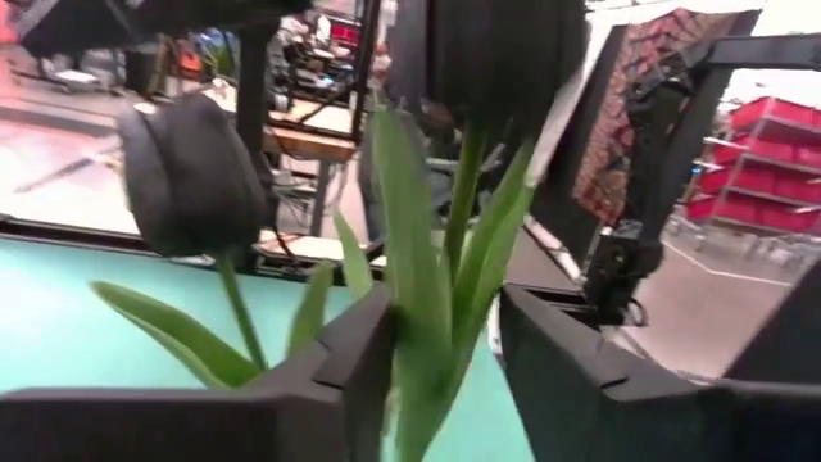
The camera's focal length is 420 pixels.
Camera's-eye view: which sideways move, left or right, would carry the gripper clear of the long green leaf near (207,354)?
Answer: Right
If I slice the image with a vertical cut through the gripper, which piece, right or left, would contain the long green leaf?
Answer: Left
